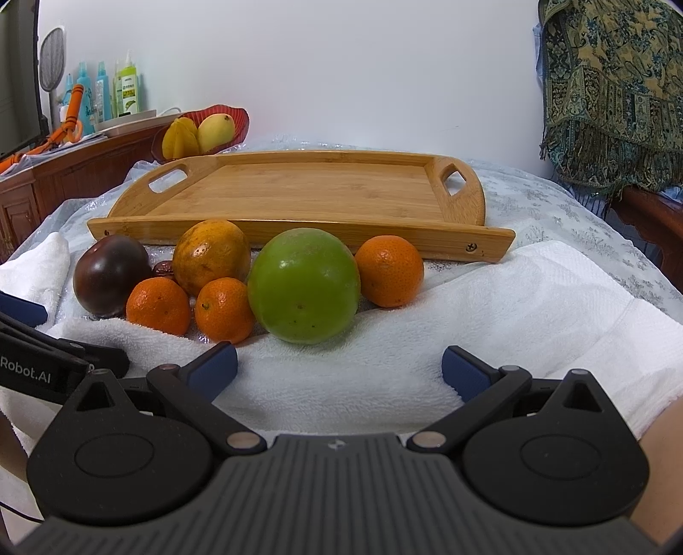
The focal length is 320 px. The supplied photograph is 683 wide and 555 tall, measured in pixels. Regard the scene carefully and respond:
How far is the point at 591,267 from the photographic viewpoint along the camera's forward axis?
200 millimetres

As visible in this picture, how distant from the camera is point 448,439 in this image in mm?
57

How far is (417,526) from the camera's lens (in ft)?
0.114

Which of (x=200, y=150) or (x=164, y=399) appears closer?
(x=164, y=399)

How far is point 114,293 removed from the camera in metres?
0.168

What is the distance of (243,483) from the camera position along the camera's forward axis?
0.043 meters

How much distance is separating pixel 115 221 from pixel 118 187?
285mm

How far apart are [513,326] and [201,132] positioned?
58.7cm

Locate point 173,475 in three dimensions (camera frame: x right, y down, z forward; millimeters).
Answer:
(-29, 36, 42)

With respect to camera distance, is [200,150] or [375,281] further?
[200,150]

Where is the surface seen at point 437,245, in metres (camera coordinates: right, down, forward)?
(0.067, -0.019, 0.209)

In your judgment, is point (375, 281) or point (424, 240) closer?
point (375, 281)

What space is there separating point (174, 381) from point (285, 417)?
0.193ft

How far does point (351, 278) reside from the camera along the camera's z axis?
0.147 metres

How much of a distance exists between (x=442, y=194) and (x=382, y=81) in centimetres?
52.4

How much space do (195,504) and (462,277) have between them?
195 millimetres

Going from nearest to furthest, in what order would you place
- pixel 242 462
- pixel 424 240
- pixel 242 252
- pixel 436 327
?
pixel 242 462 → pixel 436 327 → pixel 242 252 → pixel 424 240

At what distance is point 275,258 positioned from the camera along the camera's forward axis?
0.144 meters

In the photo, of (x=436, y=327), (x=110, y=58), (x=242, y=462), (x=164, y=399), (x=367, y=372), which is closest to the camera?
(x=242, y=462)

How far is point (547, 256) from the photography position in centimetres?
21.3

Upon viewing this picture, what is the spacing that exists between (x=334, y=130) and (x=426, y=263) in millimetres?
632

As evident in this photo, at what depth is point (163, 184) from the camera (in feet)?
1.165

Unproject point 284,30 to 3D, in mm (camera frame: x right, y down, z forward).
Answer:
(-135, -608, 619)
